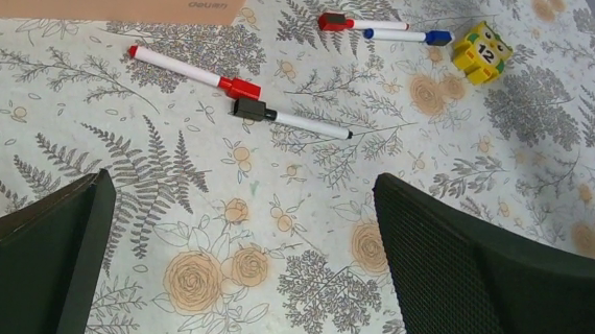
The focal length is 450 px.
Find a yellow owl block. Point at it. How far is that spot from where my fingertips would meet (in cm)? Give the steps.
Where the fingertips would meet: at (241, 178), depth: about 14.9 cm
Yellow owl block: at (481, 51), depth: about 47.3 cm
Forward = object depth - fingertip depth = 47.3 - 14.9 = 32.4 cm
Right of the fingertips: about 24.9 cm
Down from the fingertips: about -9.3 cm
Distance = sqrt(forward^2 + right^2 + down^2) = sqrt(32.4^2 + 24.9^2 + (-9.3)^2) = 41.9 cm
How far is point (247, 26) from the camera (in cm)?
39.2
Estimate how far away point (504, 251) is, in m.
0.080
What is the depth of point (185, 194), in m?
0.315
